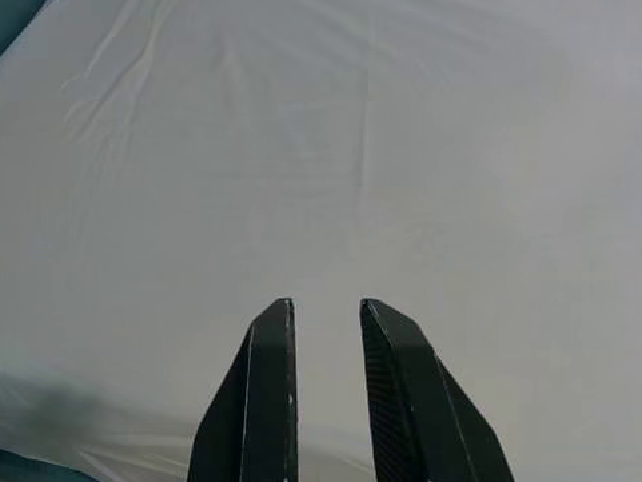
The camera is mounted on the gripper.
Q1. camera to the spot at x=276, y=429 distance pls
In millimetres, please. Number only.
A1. 73

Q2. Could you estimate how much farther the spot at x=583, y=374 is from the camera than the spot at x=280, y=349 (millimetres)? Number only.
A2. 296

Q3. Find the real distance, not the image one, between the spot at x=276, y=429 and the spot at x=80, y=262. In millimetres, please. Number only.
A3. 386

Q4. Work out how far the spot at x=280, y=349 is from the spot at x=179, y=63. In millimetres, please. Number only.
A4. 548

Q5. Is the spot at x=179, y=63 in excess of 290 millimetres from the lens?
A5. yes

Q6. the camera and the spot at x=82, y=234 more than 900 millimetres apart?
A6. no

